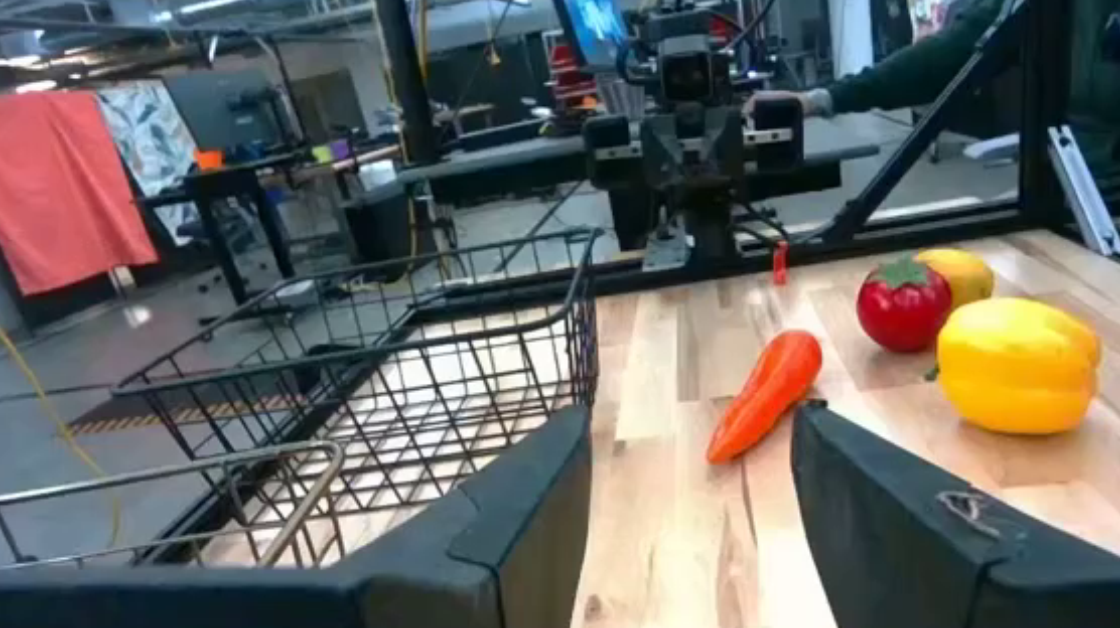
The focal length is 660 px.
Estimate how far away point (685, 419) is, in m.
0.472
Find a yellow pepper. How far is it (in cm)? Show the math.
Pixel: (1016, 345)
Edges: (1018, 298), (1018, 431)
Apparent size = 431 - 298 = 133 px
Physical size ~ 7.7 cm
Distance from the camera = focal length * physical size / apparent size = 660 * 7.7 / 133 = 38.2 cm
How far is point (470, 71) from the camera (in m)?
3.809
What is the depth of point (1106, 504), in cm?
32.0
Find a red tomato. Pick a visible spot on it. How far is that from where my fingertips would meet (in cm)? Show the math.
Where the fingertips would meet: at (694, 432), depth ~ 11.0 cm
Red tomato: at (903, 298), depth ~ 48.2 cm
Forward = object depth - fingertip depth = 48.2 - 11.0 = 37.2 cm
Right of the fingertips ~ 18.9 cm
Down from the fingertips ~ -3.4 cm
Distance = sqrt(forward**2 + right**2 + down**2) = sqrt(37.2**2 + 18.9**2 + (-3.4)**2) = 41.9 cm
